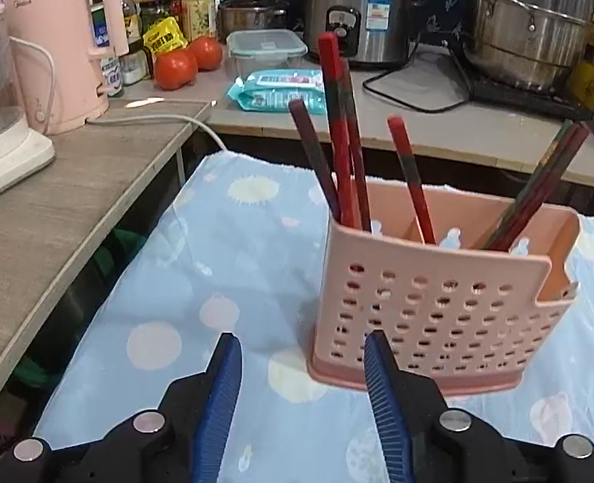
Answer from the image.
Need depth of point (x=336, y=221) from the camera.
0.23 meters

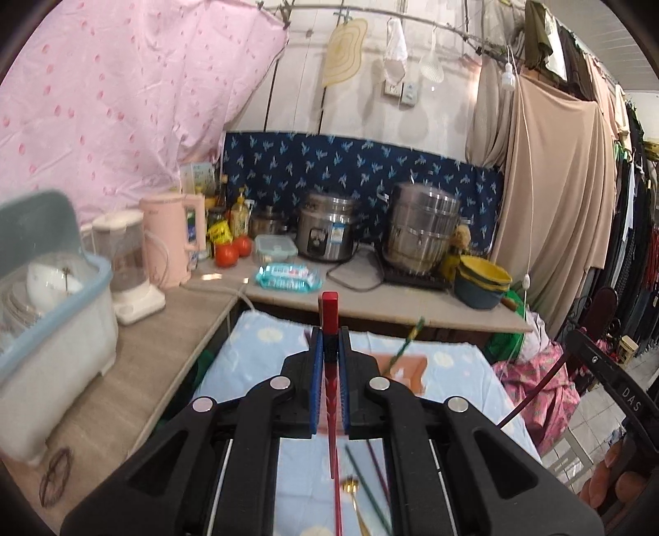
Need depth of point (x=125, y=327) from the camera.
0.41 meters

